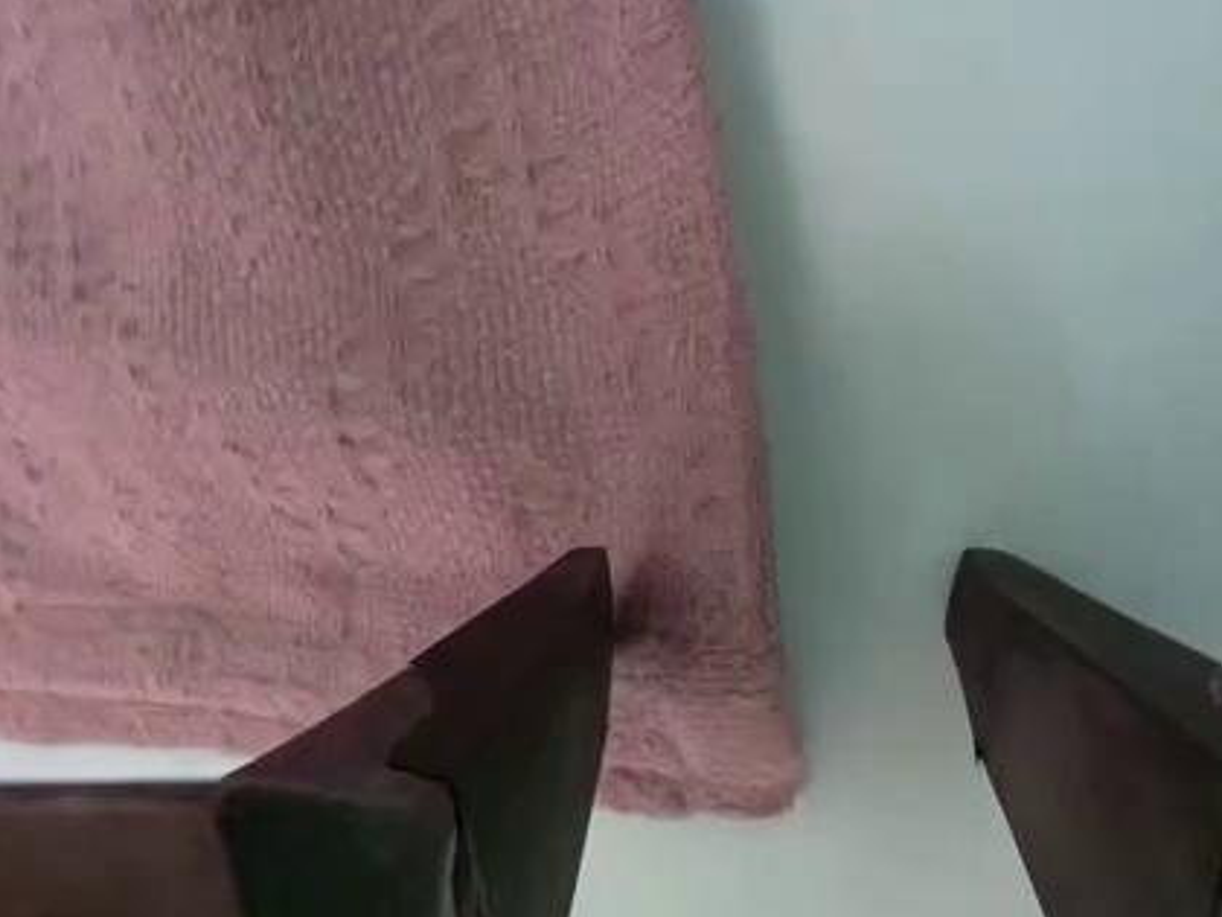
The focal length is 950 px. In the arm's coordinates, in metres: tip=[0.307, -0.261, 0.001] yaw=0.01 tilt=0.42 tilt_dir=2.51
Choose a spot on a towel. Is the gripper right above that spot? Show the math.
Towel: pixel (257, 336)
Going straight down, the gripper lands at: (781, 595)
Gap right in the picture ≈ -0.058 m
Gap up in the picture ≈ 0.031 m
Picture right, in the arm's axes = (cos(yaw), sin(yaw)) = (cos(0.01), sin(0.01)) = (1.000, 0.010)
Picture up, in the arm's axes = (-sin(yaw), cos(yaw)) = (-0.010, 1.000)
Move = gap right × picture right + gap up × picture up = -0.058 × (1.000, 0.010) + 0.031 × (-0.010, 1.000) = (-0.058, 0.030) m
New position = tip + move = (0.307, -0.261) + (-0.058, 0.030) = (0.249, -0.231) m
Distance to move = √((-0.058)² + 0.030²) = 0.065 m
Lined up (within 0.02 m)? 0.065 ≥ 0.02, so no
